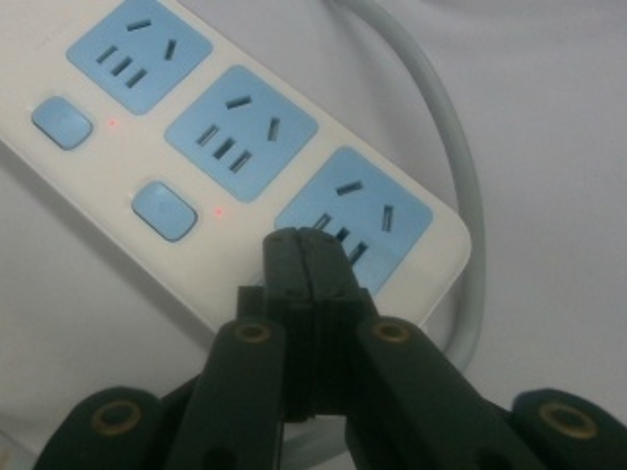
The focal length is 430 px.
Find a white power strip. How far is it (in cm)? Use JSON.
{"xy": [189, 163], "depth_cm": 12.3}
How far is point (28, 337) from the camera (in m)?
0.137
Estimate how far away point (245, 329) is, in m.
0.072
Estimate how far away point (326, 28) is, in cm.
17.2
